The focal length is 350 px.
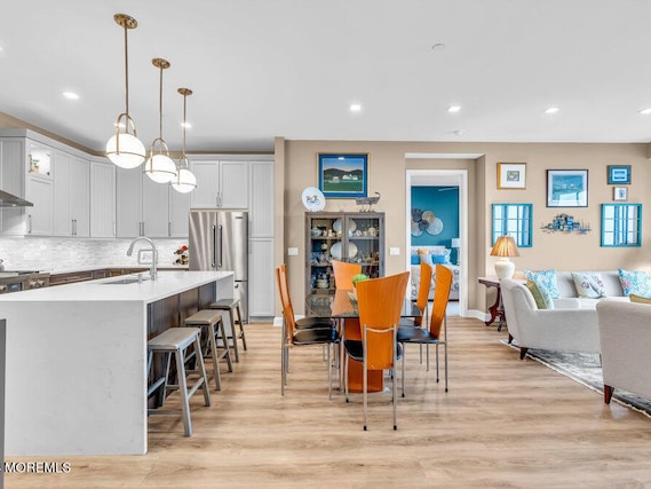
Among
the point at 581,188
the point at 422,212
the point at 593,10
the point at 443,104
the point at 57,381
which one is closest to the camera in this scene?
the point at 57,381

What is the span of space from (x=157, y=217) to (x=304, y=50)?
145 inches

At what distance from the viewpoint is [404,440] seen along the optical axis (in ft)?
6.88

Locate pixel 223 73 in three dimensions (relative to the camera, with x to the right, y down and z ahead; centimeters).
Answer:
(-88, -148, 304)

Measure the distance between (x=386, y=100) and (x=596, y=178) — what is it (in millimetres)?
3704

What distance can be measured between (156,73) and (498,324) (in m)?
5.16

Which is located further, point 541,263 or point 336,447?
point 541,263

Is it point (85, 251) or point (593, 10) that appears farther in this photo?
point (85, 251)

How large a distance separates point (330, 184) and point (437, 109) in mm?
1800

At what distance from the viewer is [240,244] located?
16.2ft

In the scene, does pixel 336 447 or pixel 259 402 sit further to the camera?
pixel 259 402

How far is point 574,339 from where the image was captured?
3.32 metres

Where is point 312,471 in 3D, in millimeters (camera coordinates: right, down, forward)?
(-66, 1177, 1820)

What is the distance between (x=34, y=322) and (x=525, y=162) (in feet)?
19.0

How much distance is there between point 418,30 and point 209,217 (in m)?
3.55

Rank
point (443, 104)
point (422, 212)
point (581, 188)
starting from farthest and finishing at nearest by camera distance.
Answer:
point (422, 212), point (581, 188), point (443, 104)

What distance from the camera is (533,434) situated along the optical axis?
7.09 ft

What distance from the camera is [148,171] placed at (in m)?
2.70

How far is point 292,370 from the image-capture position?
324 cm

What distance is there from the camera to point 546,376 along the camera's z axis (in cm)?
310

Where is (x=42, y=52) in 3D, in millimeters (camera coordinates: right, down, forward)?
(-2171, -1476, 2680)

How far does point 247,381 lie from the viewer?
2963mm

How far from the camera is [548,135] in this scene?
4797mm
